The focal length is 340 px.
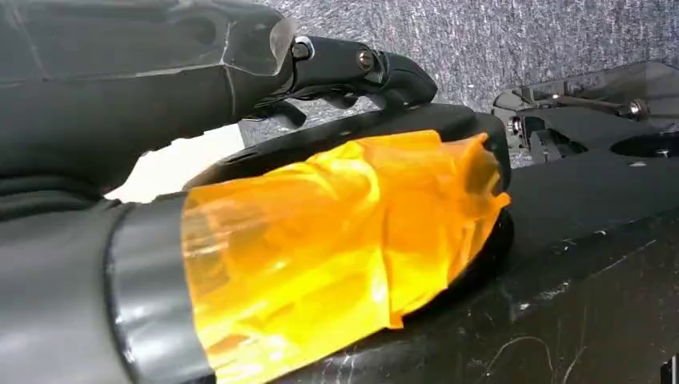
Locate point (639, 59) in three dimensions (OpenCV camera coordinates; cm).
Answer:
(33.6, -15.4, 38.8)

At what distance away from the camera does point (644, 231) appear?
0.295 ft

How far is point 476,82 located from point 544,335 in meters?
0.45

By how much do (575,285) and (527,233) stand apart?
0.72 inches

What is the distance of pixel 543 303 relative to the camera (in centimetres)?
7.8

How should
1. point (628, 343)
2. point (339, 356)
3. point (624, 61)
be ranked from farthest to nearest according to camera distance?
point (624, 61) > point (628, 343) > point (339, 356)

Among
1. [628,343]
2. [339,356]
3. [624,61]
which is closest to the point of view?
[339,356]

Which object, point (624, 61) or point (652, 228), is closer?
point (652, 228)

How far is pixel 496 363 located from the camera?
0.245ft

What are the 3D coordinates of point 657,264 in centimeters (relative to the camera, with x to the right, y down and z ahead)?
(8.4, 1.9, 9.1)

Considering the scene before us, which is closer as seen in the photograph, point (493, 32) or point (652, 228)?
point (652, 228)

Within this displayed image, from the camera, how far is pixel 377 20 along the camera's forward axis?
1.602 ft

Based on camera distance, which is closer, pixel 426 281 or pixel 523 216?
pixel 426 281

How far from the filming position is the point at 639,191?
108 mm

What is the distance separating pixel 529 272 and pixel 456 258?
2.3 centimetres

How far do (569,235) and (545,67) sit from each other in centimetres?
42.5

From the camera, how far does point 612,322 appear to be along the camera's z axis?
0.09 meters

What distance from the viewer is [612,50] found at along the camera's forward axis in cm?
39.6

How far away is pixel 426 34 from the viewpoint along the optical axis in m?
0.47

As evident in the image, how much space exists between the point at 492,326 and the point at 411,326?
0.02 m

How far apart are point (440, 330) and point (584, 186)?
3.44 inches

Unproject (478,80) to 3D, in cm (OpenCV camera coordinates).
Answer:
(18.0, -15.4, 46.3)

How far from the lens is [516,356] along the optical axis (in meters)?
0.08
